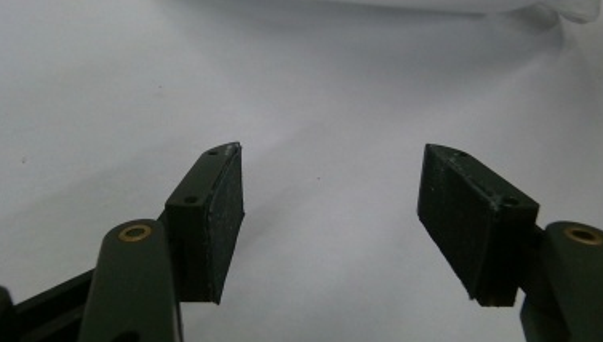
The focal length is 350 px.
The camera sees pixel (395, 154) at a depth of 17.9 cm.
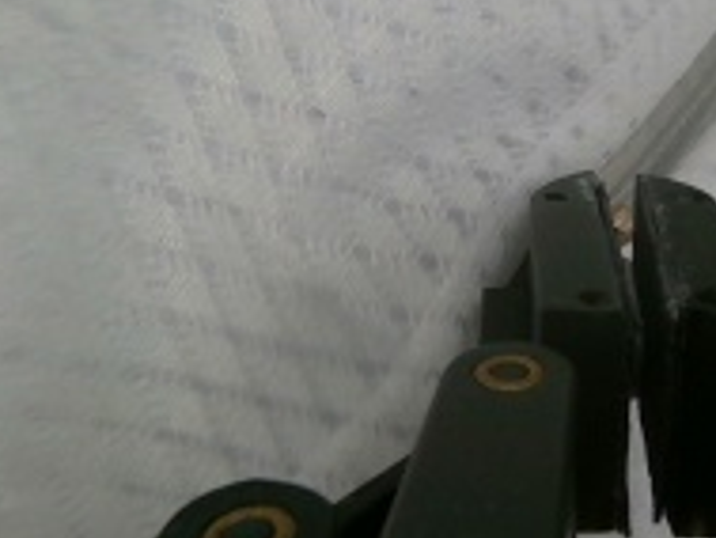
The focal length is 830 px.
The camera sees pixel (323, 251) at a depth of 9.5 cm.
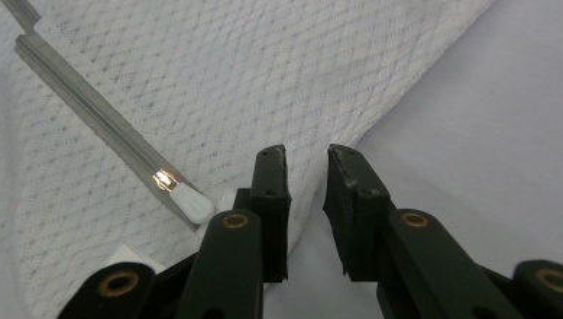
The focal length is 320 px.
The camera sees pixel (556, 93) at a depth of 13.6 cm.
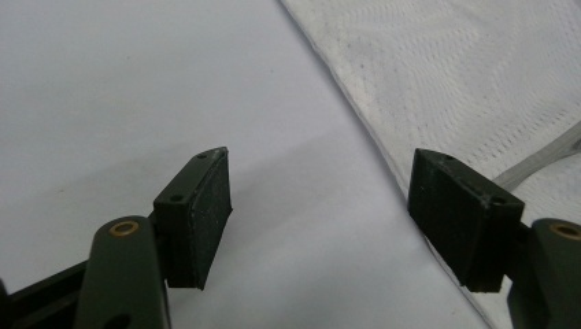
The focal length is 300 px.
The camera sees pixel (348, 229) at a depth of 14.3 cm.
